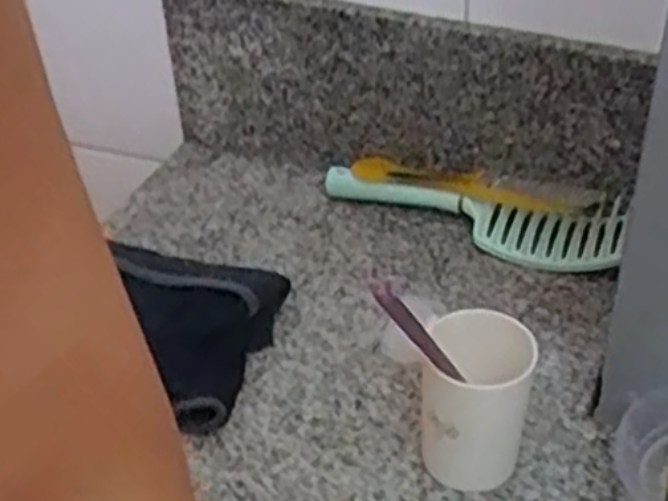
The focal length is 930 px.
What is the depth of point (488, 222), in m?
0.73
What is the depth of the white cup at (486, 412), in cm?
54.8
